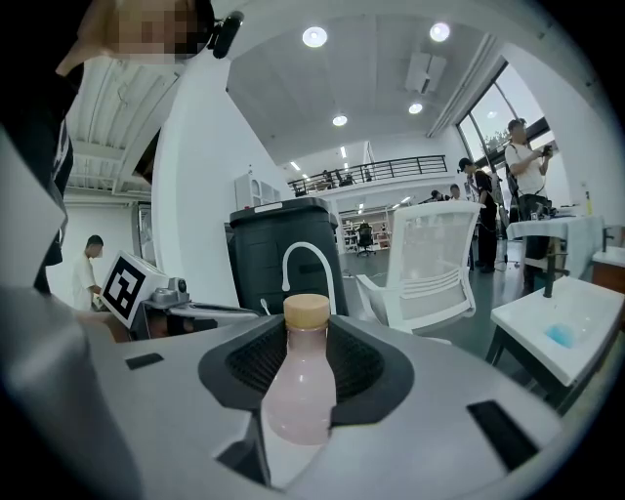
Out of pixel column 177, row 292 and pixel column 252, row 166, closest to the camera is pixel column 177, row 292.
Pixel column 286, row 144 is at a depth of 16.2 ft.
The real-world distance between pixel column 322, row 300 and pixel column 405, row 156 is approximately 20.9 ft.
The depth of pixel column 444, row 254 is 1.6 ft.
